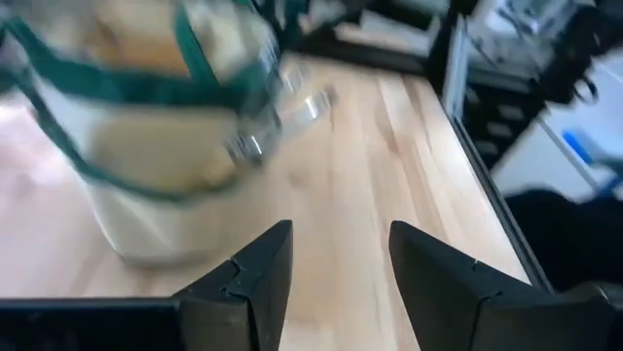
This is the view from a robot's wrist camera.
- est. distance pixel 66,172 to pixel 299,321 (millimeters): 249
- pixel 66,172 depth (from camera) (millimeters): 286
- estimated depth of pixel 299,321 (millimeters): 230
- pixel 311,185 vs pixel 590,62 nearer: pixel 311,185
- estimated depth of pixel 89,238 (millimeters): 245
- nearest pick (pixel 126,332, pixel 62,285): pixel 126,332
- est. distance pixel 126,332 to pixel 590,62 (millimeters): 647
